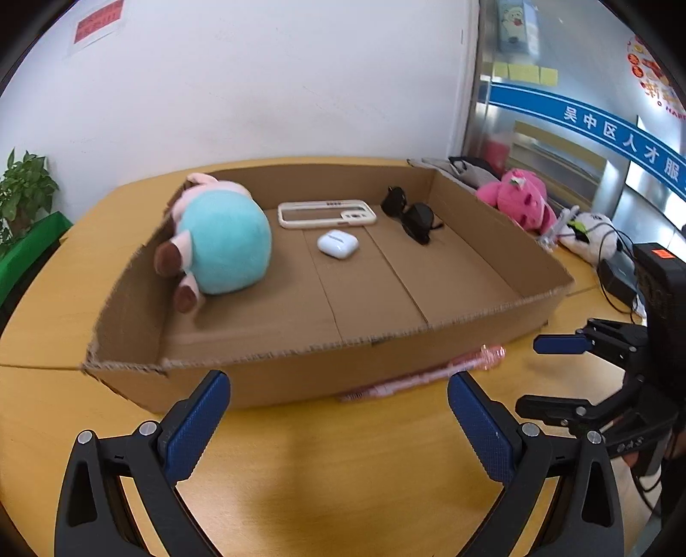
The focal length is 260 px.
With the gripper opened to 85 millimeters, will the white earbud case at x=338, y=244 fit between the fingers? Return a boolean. true
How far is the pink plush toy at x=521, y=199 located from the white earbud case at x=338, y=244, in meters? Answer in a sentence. In the real scene, the pink plush toy at x=521, y=199 and the white earbud case at x=338, y=244 are separated by 0.448 meters, point to point.
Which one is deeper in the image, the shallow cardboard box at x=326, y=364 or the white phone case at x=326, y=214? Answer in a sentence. In this photo, of the white phone case at x=326, y=214 and the shallow cardboard box at x=326, y=364, the more distant one is the white phone case.
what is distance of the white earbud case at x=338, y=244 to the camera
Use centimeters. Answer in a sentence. Looking through the camera, the white earbud case at x=338, y=244 is about 31.4 centimeters away.
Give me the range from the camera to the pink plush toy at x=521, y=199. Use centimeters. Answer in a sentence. The pink plush toy at x=521, y=199 sits 44.8 centimeters from the camera.
